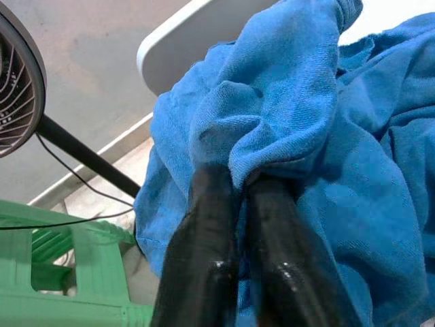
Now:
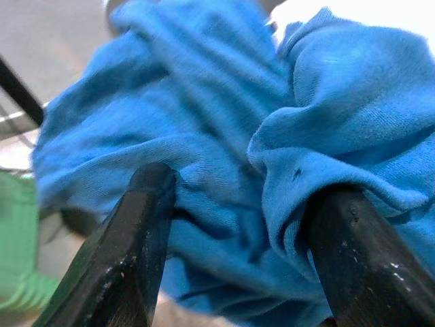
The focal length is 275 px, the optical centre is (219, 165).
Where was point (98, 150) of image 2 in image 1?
hidden
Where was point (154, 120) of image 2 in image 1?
hidden
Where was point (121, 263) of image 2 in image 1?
on the gripper
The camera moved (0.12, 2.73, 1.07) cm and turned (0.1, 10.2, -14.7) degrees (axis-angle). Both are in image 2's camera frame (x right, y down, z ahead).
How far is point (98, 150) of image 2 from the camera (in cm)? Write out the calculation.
Same point in image 1: hidden, so can't triangulate
Estimated depth ≈ 11.3 cm
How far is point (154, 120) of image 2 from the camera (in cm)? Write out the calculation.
Same point in image 1: hidden, so can't triangulate
Estimated depth ≈ 10.8 cm
